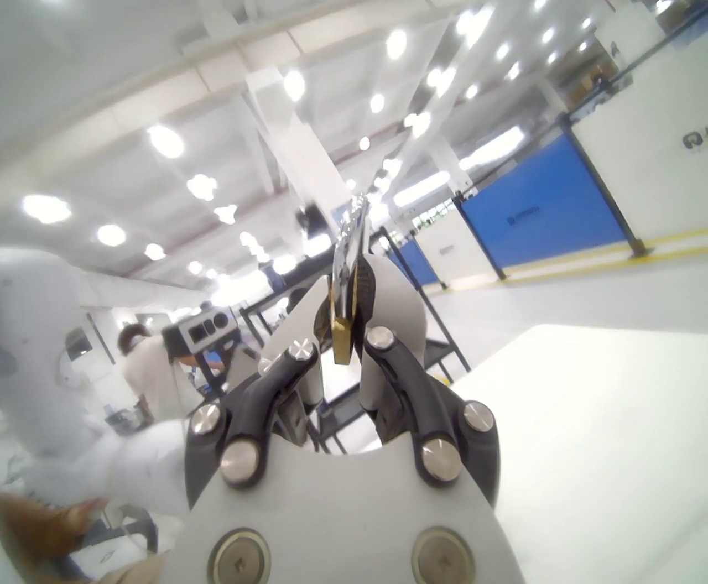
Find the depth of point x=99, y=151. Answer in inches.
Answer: 82.7 inches or so.
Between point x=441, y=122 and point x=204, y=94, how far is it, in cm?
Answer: My estimate is 386.1 centimeters.
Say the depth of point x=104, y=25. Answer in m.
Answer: Somewhere near 1.724 meters.
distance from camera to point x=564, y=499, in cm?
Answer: Depth: 26.7 centimeters.
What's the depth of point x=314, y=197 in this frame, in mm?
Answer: Its depth is about 2646 millimeters.
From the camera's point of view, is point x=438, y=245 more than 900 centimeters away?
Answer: no
